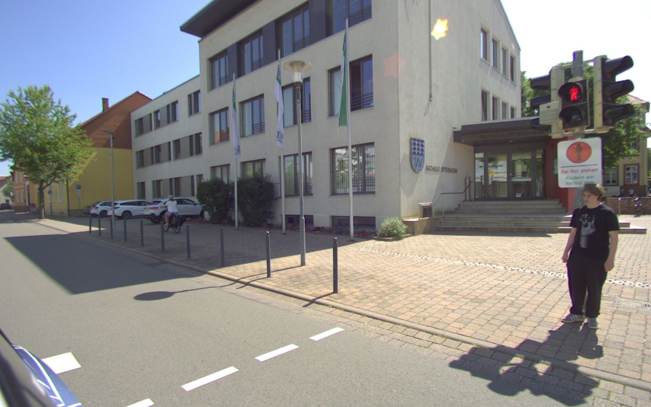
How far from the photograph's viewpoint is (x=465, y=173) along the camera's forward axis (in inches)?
663

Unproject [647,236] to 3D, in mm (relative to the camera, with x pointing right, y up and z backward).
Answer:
(9898, -994, -10791)

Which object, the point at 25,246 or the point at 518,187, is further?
the point at 518,187

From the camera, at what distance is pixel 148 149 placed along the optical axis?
1369 inches

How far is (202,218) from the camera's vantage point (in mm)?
23142

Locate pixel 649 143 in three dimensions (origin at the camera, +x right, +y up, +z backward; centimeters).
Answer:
(4557, 812, -4941)

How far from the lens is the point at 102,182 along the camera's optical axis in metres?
36.1

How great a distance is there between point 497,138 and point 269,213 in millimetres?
11000

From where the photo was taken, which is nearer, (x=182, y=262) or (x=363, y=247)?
(x=182, y=262)

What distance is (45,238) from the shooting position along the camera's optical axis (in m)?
15.8

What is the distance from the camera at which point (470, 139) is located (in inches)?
613

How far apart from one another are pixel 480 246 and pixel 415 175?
13.4 feet

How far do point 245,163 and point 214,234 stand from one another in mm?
5249

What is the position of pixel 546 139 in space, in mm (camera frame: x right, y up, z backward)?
(10244, 2896, -16203)

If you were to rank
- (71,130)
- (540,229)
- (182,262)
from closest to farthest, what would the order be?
1. (182,262)
2. (540,229)
3. (71,130)

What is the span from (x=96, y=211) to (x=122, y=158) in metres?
9.27

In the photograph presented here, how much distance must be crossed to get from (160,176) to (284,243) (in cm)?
2611

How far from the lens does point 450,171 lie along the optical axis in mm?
15547

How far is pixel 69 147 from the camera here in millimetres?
29039

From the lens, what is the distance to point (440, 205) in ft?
48.5

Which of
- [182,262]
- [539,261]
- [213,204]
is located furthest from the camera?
[213,204]

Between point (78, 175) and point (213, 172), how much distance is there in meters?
21.9
